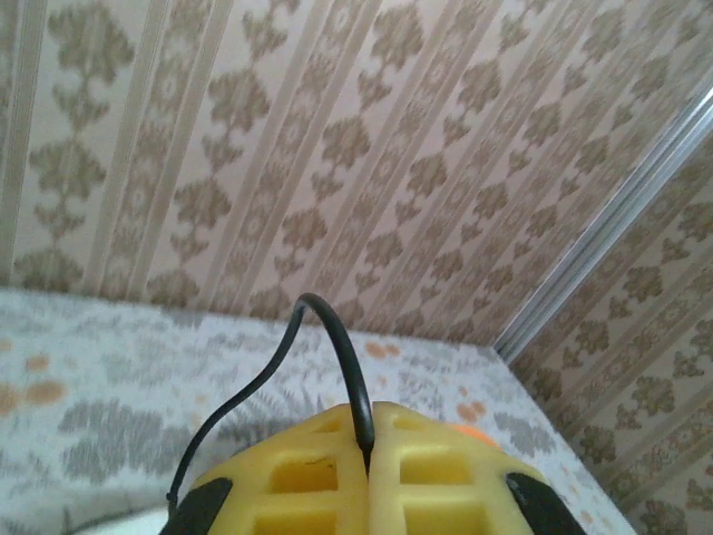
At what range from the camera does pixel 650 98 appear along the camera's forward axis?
0.693m

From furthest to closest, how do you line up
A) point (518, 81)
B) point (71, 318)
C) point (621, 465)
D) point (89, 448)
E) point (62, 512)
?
point (621, 465) → point (518, 81) → point (71, 318) → point (89, 448) → point (62, 512)

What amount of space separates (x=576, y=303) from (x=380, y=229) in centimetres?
47.6

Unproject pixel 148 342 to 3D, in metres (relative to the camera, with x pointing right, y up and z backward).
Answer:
(-0.257, -0.090, -0.523)

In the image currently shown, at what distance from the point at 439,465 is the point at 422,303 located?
73.5cm

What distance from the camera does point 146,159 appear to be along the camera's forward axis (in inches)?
18.83

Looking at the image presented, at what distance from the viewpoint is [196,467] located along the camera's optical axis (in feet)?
1.400

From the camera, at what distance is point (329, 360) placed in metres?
0.658

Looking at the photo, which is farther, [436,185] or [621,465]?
[621,465]

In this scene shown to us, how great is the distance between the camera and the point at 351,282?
2.301 ft

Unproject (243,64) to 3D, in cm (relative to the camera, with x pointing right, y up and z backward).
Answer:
(-12.3, 21.5, -45.5)

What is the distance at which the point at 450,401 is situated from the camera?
0.717 m

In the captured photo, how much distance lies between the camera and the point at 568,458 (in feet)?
2.432

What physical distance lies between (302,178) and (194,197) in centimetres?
13.5

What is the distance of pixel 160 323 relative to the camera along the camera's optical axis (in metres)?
0.557

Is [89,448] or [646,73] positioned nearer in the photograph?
[89,448]

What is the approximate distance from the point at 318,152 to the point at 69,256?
0.323 metres
